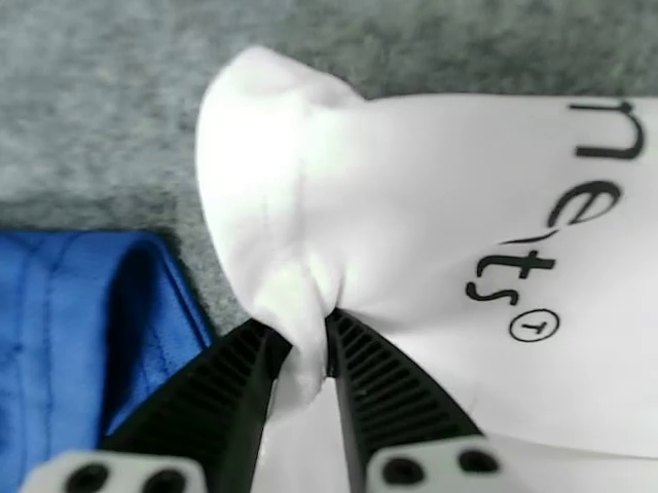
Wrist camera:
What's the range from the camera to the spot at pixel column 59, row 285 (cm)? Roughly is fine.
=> 9 cm
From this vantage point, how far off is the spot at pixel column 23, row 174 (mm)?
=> 97 mm
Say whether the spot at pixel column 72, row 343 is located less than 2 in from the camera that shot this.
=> no
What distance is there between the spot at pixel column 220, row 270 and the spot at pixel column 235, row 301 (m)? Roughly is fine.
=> 0.01 m
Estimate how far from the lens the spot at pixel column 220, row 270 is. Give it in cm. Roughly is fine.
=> 11 cm
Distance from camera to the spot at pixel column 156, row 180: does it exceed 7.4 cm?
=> yes
